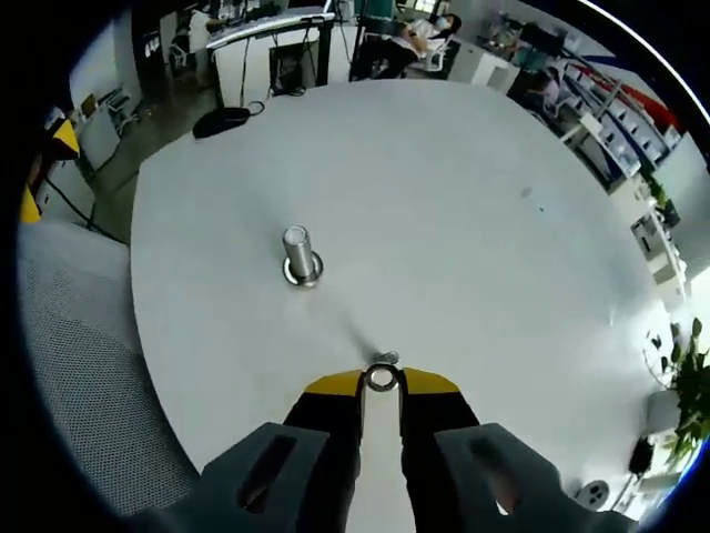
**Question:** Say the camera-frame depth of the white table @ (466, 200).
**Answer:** Approx. 28.6 cm

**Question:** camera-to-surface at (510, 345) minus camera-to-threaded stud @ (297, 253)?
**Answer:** Approx. 4.9 cm

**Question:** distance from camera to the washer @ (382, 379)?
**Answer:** Approx. 12.1 cm

